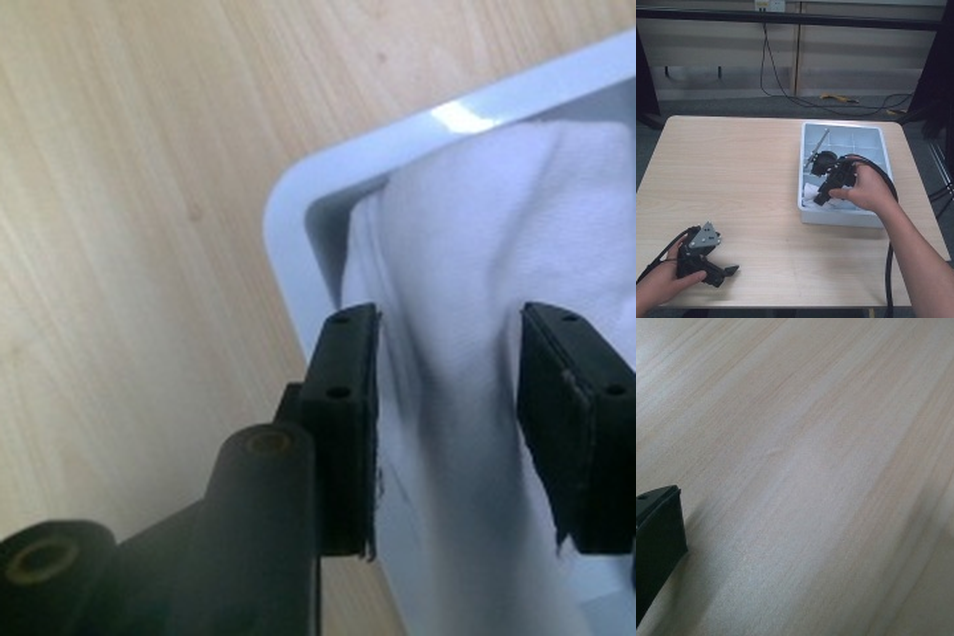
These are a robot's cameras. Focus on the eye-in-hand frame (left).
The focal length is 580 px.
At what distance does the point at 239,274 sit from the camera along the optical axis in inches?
8.24

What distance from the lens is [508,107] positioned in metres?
0.114

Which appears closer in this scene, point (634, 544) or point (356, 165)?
point (634, 544)

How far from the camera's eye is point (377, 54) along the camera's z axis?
0.648 feet

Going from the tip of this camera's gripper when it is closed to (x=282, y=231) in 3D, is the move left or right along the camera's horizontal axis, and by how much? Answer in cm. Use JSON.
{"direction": "left", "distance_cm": 3.2}

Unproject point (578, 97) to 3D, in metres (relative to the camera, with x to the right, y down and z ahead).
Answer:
(0.054, -0.046, 0.112)

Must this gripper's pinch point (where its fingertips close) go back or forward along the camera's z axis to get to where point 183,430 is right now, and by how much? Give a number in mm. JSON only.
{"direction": "forward", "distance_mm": 106}

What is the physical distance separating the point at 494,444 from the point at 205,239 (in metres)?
0.143

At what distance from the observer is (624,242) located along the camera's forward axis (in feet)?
0.326

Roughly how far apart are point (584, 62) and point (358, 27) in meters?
0.107

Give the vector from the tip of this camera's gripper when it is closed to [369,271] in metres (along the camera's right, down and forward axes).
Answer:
(-0.015, -0.015, 0.000)

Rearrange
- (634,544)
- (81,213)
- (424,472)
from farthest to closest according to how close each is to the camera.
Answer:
(81,213) → (424,472) → (634,544)

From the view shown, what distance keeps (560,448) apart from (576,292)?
3.6 cm

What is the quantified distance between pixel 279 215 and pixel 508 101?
53mm

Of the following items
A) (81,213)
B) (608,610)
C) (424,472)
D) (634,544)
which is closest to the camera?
(634,544)

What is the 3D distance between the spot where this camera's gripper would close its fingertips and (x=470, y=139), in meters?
0.043

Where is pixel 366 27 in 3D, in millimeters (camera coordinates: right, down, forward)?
(17, -100, 198)

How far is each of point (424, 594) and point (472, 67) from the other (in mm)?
165

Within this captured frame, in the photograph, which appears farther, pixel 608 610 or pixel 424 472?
pixel 608 610

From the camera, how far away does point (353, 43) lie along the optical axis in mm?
199

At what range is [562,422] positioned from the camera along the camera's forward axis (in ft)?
0.250

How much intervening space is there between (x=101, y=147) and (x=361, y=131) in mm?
93

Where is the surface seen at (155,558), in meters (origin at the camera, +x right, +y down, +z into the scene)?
(-0.017, 0.026, 0.065)

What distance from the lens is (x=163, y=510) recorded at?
0.717ft

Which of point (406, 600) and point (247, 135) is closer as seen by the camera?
point (406, 600)

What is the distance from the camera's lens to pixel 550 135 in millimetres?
111

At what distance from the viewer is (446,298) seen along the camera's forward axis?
95 millimetres
